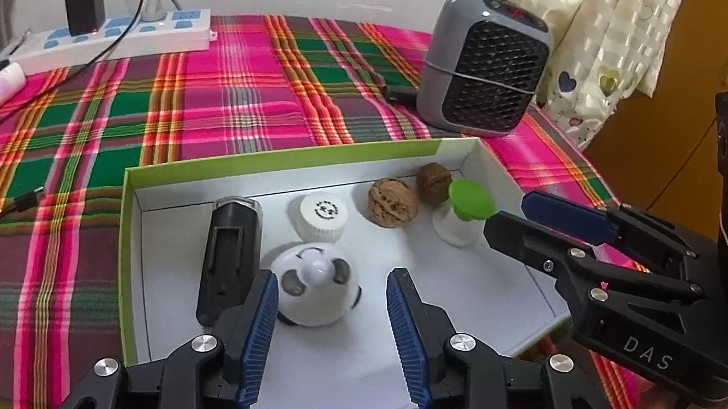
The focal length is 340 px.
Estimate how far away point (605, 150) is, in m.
0.767
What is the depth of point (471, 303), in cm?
18.2
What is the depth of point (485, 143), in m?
0.300
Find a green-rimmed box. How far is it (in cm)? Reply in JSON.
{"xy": [327, 392], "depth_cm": 13.5}
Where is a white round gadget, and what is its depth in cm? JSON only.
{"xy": [321, 218], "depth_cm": 18.0}
